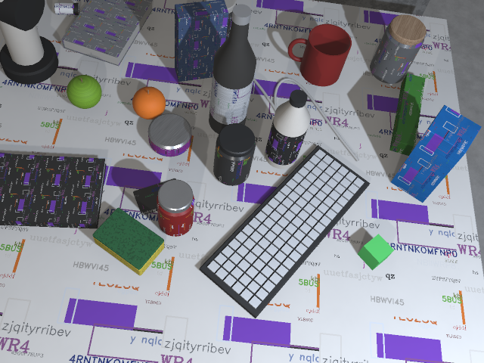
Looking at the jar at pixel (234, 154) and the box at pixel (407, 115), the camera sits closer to the jar.
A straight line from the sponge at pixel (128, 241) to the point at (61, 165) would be 0.210 meters long.
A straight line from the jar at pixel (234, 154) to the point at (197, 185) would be 0.128 meters long.
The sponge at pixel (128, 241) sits 0.939 meters from the camera.
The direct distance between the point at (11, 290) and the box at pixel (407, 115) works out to 0.834 meters.
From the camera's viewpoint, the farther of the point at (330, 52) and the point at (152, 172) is the point at (330, 52).
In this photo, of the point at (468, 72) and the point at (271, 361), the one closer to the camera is the point at (271, 361).
